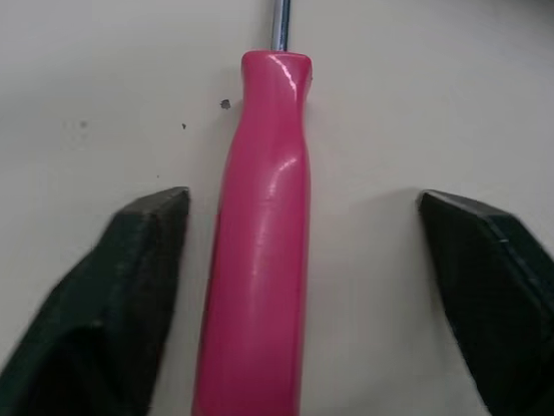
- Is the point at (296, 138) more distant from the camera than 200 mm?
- No.
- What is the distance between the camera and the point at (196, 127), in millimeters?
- From where the picture was taken, the point at (196, 127) is about 106 mm away.
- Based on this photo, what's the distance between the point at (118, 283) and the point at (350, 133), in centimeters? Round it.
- The Euclidean distance from the point at (118, 283) to the point at (350, 133) measures 7 cm.
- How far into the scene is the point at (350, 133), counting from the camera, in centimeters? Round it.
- The range from the camera to the point at (350, 133) is 10 cm.
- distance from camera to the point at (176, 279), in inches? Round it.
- In camera coordinates, the point at (176, 279) has a depth of 4 in.
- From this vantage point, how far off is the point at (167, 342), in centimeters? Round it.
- The point at (167, 342) appears at a camera distance of 8 cm.
